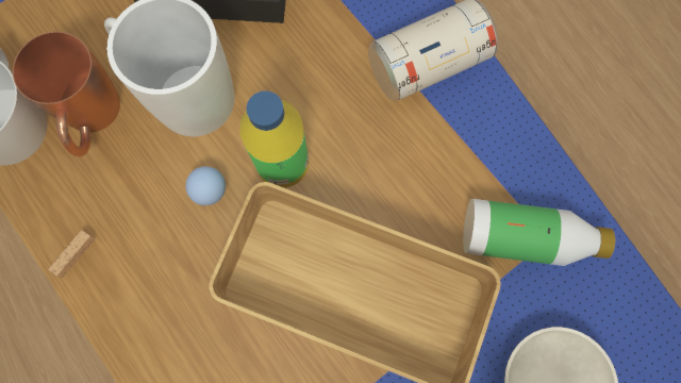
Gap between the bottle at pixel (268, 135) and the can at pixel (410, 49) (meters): 0.102 meters
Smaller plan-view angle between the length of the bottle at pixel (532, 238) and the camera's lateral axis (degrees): 7°
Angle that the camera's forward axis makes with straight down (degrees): 14°
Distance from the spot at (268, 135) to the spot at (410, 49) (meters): 0.184 meters
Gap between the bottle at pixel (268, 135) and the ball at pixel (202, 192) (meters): 0.033 meters
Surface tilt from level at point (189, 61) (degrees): 84°
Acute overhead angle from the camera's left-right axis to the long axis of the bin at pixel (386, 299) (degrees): 21°
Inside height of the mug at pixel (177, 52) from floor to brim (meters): 0.126 meters
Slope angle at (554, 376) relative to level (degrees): 0°
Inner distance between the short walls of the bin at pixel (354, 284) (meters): 0.239 meters
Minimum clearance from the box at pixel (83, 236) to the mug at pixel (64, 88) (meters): 0.073 meters
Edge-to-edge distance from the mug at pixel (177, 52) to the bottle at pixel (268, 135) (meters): 0.043 meters
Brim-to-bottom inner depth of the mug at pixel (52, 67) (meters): 0.087 meters
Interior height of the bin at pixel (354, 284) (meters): 0.062 meters
